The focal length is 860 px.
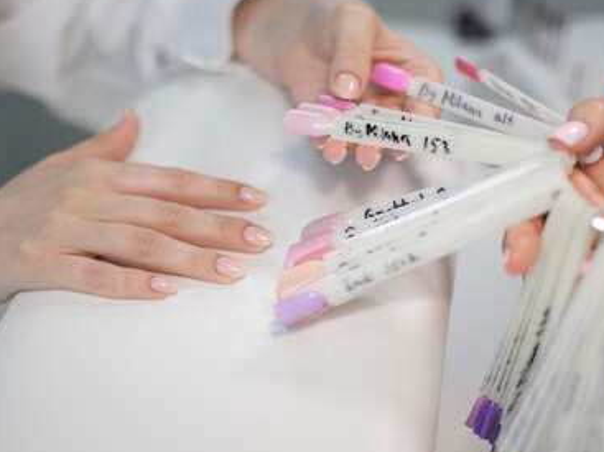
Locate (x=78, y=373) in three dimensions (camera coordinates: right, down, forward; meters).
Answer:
(-0.10, 0.07, 0.39)

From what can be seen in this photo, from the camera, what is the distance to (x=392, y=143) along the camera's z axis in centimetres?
41

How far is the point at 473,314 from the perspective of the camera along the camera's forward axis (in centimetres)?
54

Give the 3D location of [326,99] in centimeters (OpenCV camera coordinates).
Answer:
(1, -7, 47)

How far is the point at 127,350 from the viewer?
1.32 feet

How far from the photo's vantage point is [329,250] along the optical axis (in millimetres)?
398

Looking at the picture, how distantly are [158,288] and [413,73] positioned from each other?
0.21 metres

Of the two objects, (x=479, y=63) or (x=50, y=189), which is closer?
(x=50, y=189)

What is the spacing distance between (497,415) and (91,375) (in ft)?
0.61

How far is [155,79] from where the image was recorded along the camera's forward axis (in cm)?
70

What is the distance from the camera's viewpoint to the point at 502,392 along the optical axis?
0.39 m

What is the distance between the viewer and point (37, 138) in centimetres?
107

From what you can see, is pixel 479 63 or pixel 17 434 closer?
pixel 17 434

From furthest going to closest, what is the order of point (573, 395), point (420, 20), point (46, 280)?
1. point (420, 20)
2. point (46, 280)
3. point (573, 395)

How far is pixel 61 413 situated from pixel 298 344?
107mm

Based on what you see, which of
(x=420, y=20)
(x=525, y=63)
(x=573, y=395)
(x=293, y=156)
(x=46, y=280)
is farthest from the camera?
(x=420, y=20)

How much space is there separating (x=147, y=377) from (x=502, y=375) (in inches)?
6.3

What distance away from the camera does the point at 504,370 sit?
394 millimetres

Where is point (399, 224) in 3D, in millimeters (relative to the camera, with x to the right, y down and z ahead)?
(42, -1, 374)

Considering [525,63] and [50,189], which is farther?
[525,63]

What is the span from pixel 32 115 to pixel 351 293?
793mm

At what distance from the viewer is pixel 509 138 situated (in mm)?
393

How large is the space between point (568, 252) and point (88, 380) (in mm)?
215
